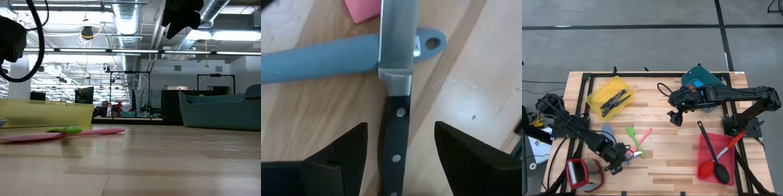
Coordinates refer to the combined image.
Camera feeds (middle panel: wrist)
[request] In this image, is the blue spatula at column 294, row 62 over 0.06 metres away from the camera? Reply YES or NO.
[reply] YES
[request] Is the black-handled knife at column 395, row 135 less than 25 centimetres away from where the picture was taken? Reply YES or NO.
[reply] YES
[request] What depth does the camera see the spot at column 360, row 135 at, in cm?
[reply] 9 centimetres
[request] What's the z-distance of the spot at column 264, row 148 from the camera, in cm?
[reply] 11 centimetres
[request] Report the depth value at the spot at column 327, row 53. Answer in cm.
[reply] 10 centimetres
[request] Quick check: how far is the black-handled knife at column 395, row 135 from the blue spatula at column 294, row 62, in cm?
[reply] 7 centimetres
